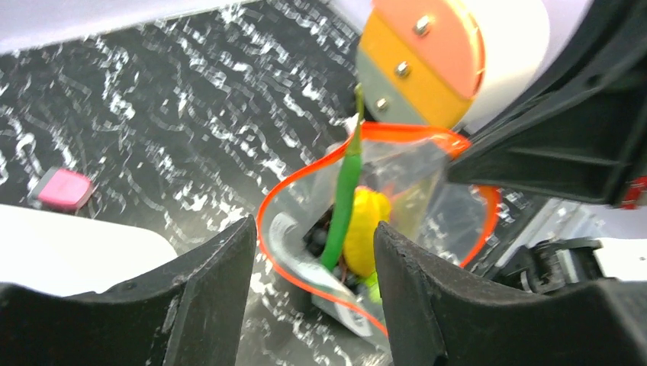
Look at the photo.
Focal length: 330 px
* **measured distance the spot at pixel (x=500, y=84) to the spot at pixel (x=375, y=117) (millimeters):** 203
* **farther object (the spot at pixel (x=263, y=192) | the spot at pixel (x=297, y=26)):** spot at pixel (x=297, y=26)
* **3D dist the spot at pixel (x=297, y=26) to the spot at pixel (x=370, y=41) (millimeters):** 254
* **estimated depth of the spot at pixel (x=500, y=84) (millimeters):** 459
* **the spot at pixel (x=375, y=117) range from camera (millimeters):** 591
